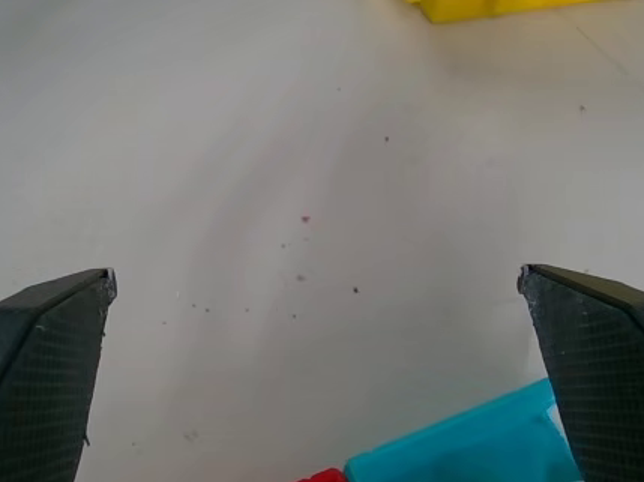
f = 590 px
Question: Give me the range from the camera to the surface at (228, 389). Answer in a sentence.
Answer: From the viewpoint of this photo, the surface at (228, 389) is 187 millimetres away.

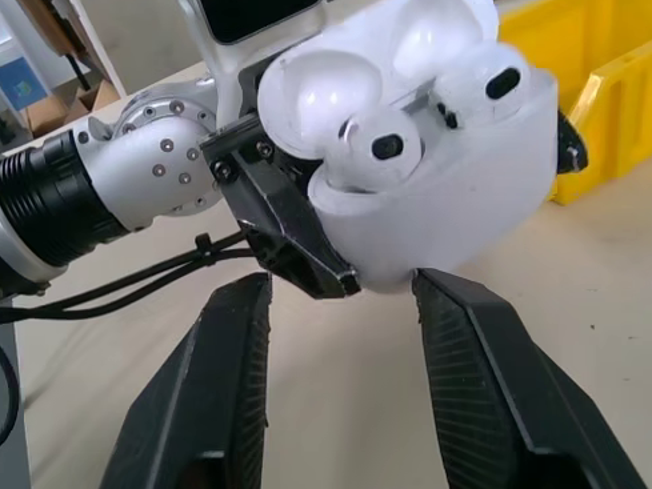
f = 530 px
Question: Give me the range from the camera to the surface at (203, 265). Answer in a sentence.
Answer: From the viewpoint of this photo, the surface at (203, 265) is 302 millimetres away.

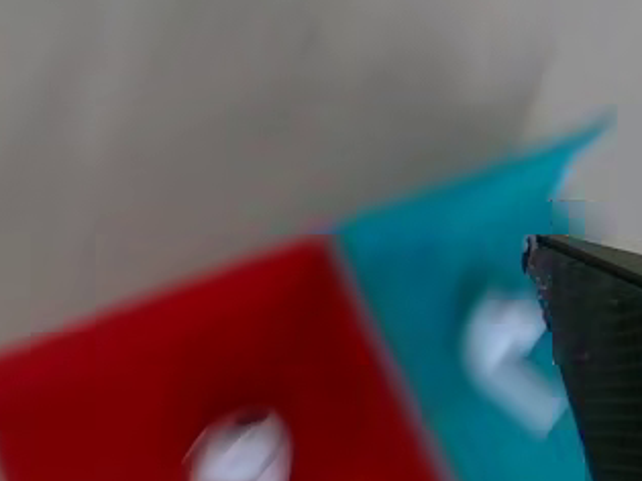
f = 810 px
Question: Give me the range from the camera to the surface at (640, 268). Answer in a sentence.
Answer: From the viewpoint of this photo, the surface at (640, 268) is 90 millimetres away.

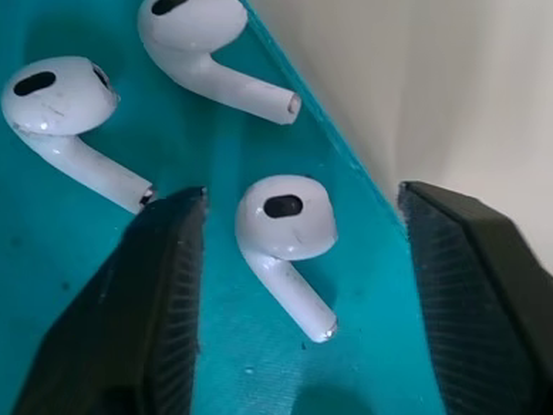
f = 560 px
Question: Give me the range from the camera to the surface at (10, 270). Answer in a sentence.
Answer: From the viewpoint of this photo, the surface at (10, 270) is 118 millimetres away.

